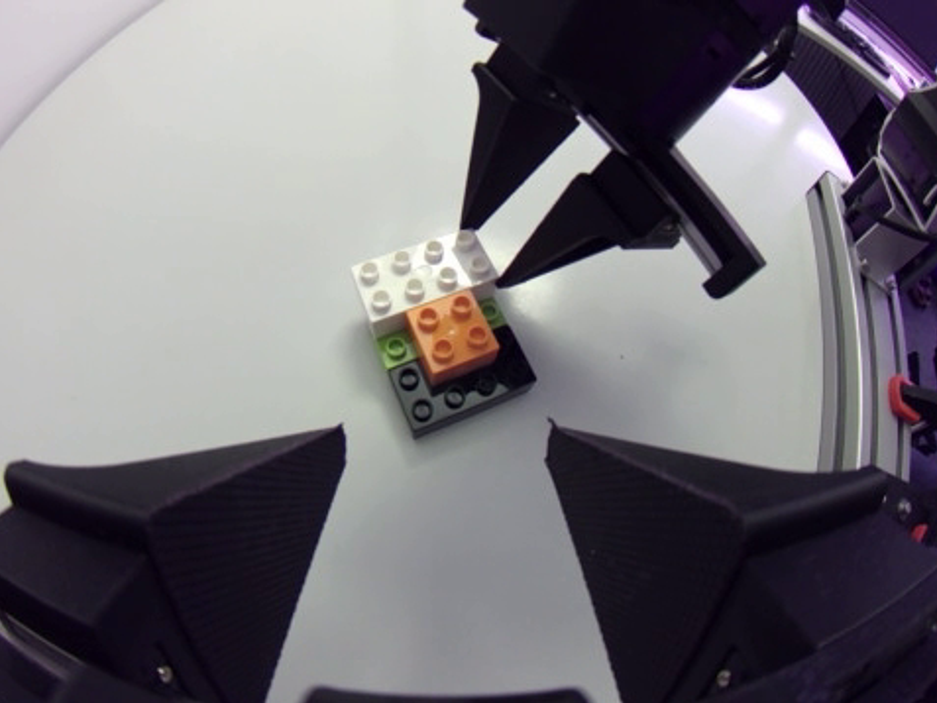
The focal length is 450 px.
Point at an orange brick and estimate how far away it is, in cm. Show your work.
Location: (456, 344)
Edges: (437, 300), (467, 371)
Size in pixels = √((467 - 437)² + (371 - 300)²) = 77 px
Actual size ≈ 3.4 cm
Depth = focal length × actual size / size in pixels = 450 × 3.4 / 77 = 19.9 cm
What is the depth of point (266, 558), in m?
0.075
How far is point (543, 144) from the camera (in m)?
0.184
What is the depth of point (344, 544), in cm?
18.4
